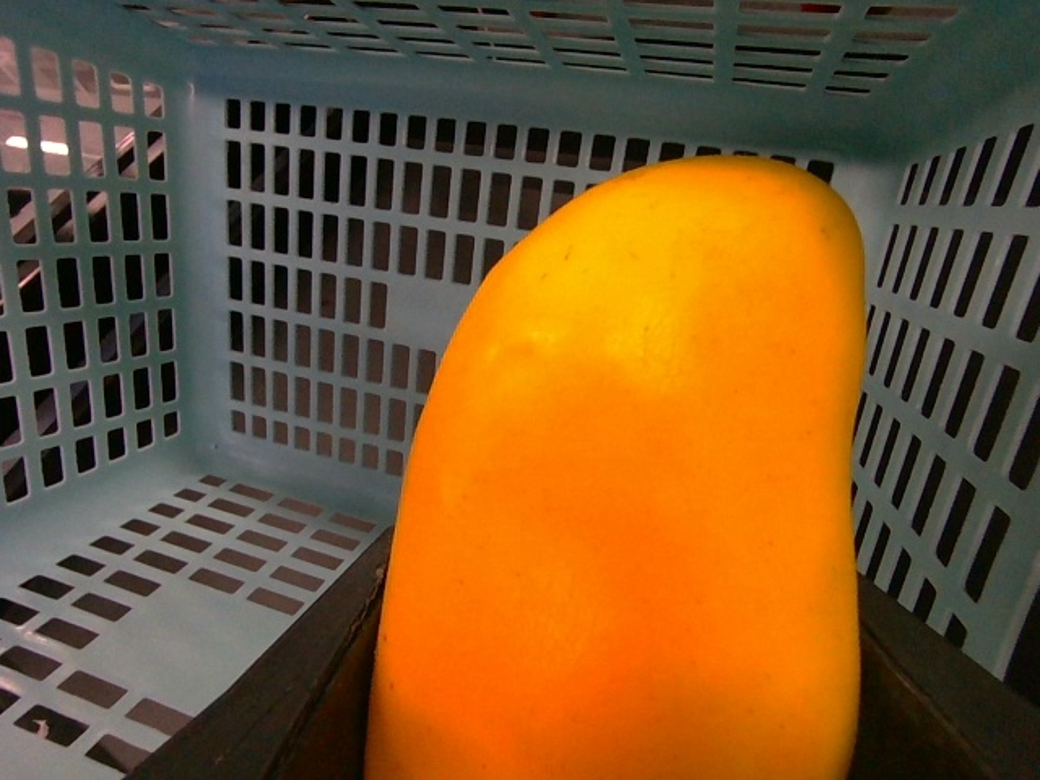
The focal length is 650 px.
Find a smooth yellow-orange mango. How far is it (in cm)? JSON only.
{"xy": [619, 602], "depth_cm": 6.4}
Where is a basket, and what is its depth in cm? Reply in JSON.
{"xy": [265, 194], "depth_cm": 31.2}
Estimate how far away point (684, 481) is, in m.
0.07
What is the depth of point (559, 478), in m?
0.07
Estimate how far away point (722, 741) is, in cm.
6.2
